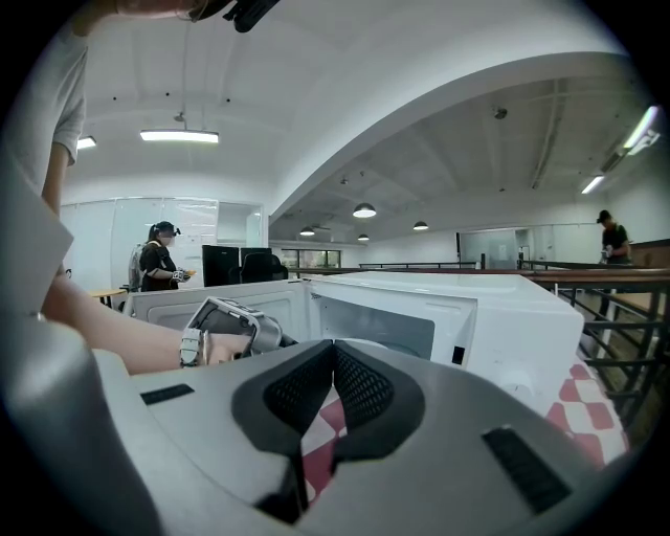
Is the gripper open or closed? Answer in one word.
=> Closed
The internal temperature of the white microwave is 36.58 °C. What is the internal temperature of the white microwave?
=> The internal temperature of the white microwave is 36.58 °C.
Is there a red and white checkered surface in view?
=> Yes, a red and white checkered surface is visible beneath the gripper and the white appliance.
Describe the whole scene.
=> A grey gripper with black, perforated fingers is in front of a white microwave with its door open, on a red and white checkered surface. An arm wearing a wristband reaches in from the left, and two people in dark tops and caps are farther back. The room is large and white, with ceiling lights, a broad arch and dark railings.
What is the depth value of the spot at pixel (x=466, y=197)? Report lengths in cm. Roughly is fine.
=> approximately 416 cm
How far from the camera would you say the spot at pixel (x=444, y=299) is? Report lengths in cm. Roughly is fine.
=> approximately 15 cm
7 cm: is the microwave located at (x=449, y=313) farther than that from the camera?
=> yep
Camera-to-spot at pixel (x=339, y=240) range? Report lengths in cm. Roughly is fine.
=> approximately 659 cm
